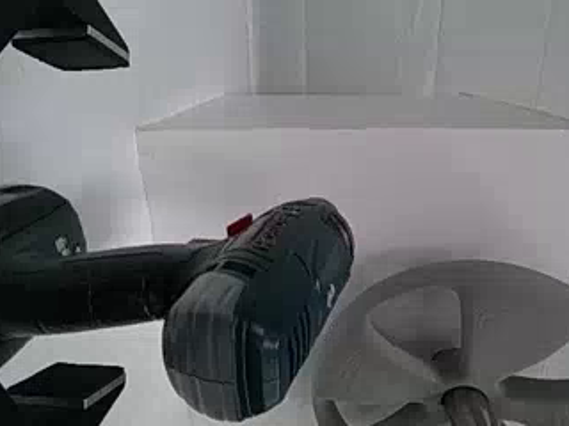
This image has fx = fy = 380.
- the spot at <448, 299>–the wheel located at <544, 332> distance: 9.1 cm.
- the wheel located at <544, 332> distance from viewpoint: 28.0 cm.
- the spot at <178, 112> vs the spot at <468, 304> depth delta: 14.8 cm.
